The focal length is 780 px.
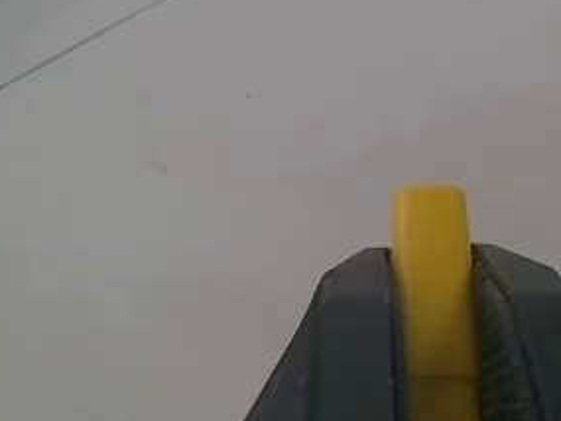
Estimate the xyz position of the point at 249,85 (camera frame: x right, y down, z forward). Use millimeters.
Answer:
(-10, -41, 258)

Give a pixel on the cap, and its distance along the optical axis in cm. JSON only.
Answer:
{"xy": [434, 274], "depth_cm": 8.9}

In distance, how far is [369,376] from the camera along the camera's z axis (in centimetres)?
6.8

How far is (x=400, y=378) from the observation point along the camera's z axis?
69 millimetres

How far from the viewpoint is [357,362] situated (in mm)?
70

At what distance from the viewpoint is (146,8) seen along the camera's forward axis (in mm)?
305

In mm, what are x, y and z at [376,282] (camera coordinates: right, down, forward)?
(10, 8, 83)

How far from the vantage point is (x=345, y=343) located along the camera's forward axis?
7.2 cm

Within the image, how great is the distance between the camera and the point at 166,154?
242 millimetres

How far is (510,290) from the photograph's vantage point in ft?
0.25

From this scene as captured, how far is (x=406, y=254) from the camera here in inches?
3.58
